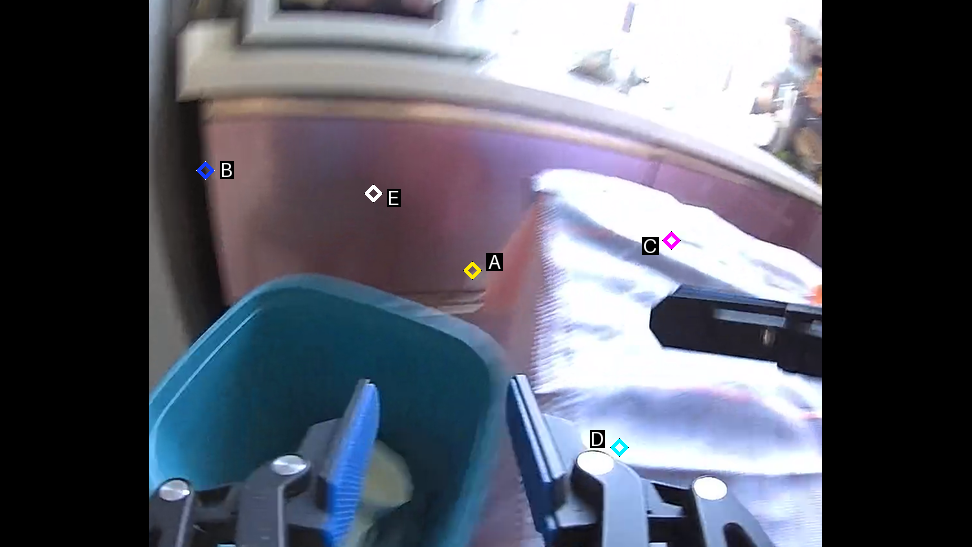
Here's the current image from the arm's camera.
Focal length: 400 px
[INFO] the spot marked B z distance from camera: 40 cm
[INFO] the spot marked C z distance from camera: 33 cm
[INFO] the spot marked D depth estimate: 15 cm
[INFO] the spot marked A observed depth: 64 cm
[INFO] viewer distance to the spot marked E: 50 cm
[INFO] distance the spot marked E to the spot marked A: 21 cm
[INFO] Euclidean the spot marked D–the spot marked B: 53 cm
